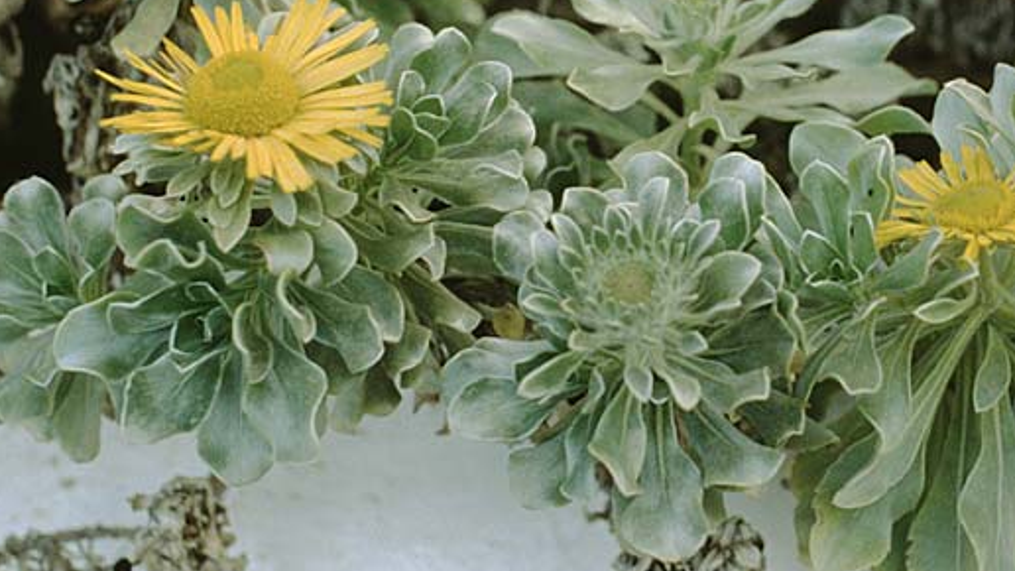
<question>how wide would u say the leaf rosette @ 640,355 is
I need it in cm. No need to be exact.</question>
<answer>7 centimeters</answer>
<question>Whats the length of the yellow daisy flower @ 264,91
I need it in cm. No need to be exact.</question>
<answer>5 centimeters</answer>
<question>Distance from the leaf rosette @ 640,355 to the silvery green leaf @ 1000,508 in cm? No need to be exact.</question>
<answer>7 centimeters</answer>
